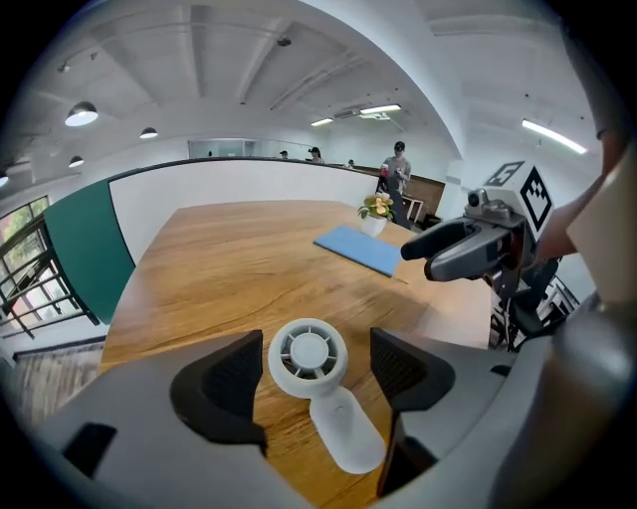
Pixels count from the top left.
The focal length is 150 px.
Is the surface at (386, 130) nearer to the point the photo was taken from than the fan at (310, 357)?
No
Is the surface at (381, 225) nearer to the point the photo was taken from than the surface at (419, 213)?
Yes
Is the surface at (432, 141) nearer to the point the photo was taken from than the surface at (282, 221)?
No
